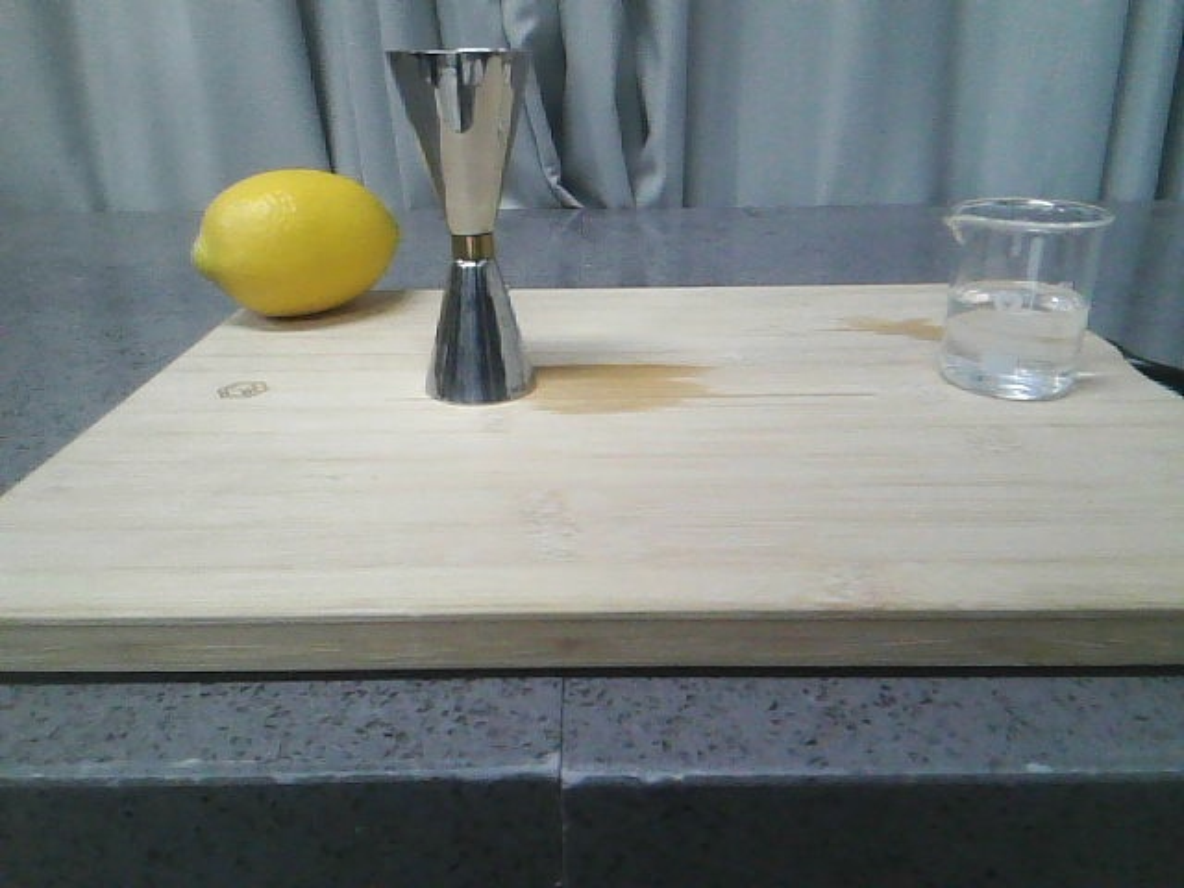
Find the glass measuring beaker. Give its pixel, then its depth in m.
(1016, 319), 0.300 m
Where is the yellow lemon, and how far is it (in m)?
(283, 243), 0.377 m
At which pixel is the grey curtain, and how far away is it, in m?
(615, 104), 0.739 m
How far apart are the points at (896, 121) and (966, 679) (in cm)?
63.4
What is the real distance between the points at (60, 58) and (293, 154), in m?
0.197
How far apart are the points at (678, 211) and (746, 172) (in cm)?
7.9
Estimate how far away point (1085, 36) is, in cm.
70.8
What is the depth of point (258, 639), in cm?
20.5
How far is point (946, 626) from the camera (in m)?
0.203
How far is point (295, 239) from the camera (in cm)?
37.9
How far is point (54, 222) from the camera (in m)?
0.758
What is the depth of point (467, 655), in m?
0.207
